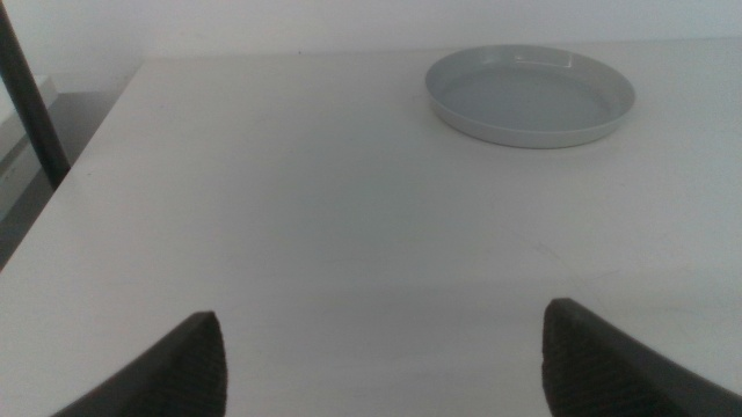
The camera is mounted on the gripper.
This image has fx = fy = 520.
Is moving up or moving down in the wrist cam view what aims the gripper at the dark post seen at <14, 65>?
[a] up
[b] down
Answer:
a
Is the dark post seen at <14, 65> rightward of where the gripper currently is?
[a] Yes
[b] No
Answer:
b
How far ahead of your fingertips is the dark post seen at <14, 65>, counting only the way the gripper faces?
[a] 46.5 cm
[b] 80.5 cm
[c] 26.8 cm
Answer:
c
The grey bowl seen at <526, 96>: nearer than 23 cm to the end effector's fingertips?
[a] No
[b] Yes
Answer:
a
